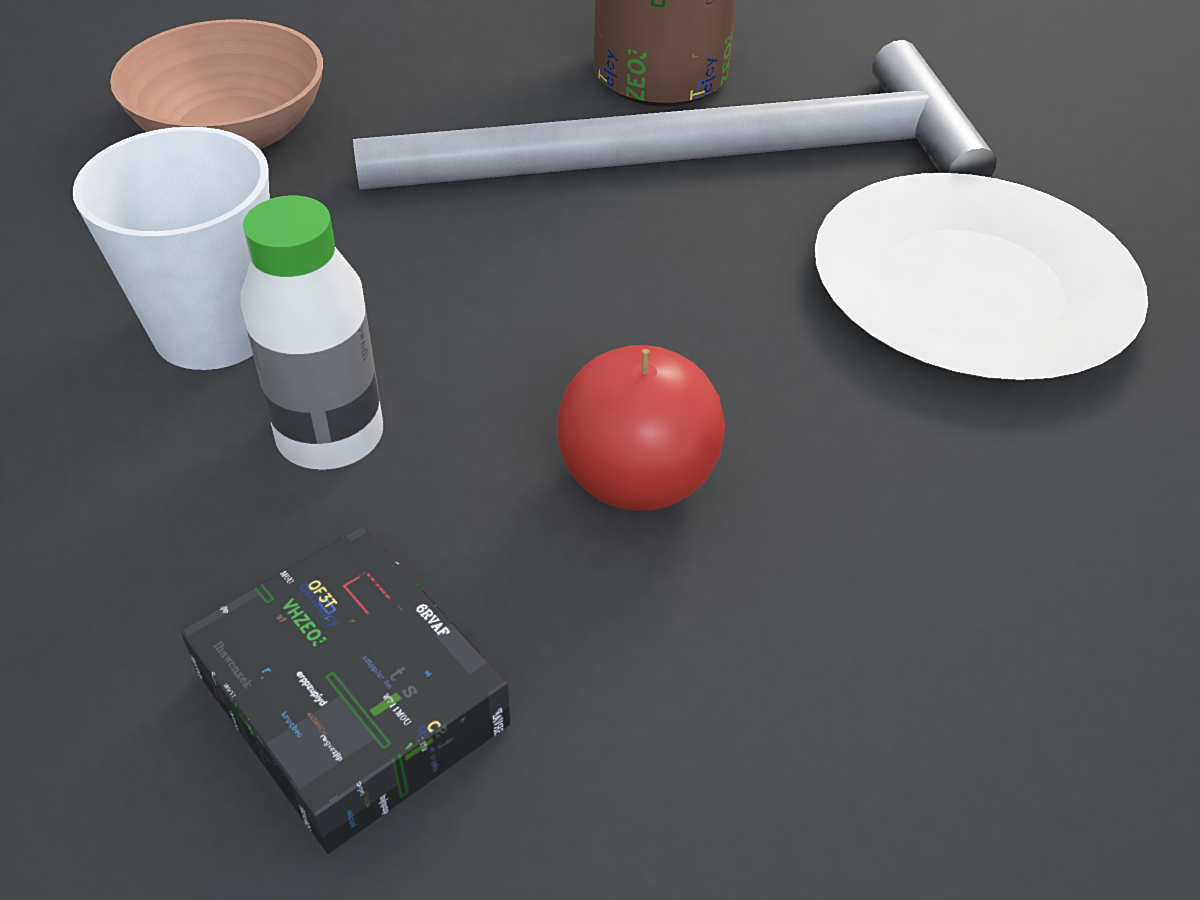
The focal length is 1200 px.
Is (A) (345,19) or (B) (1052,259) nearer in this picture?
(B) (1052,259)

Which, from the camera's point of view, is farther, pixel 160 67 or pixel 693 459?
pixel 160 67

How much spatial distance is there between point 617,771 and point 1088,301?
0.32m

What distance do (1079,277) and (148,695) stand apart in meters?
0.44

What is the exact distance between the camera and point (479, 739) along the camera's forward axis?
1.294 feet

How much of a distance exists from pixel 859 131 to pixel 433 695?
40.2 cm

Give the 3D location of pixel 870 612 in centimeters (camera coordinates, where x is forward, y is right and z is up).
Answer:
(43.9, 9.9, -6.0)

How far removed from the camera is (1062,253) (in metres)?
0.57

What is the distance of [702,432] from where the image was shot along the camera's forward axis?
437 mm

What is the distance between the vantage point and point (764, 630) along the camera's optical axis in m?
0.43

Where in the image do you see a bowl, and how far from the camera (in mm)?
(221, 79), 660 mm

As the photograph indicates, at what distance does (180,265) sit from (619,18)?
291 mm

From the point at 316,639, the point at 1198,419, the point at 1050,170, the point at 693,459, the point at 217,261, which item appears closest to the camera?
the point at 316,639

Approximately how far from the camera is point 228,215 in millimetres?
462

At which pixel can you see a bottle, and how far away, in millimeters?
(309,336), 429 millimeters

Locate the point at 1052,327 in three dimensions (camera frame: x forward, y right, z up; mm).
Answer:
(545, 206, 56)

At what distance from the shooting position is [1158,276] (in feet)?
1.90

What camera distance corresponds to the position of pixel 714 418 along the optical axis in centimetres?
44.2

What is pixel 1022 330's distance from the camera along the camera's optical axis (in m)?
0.54
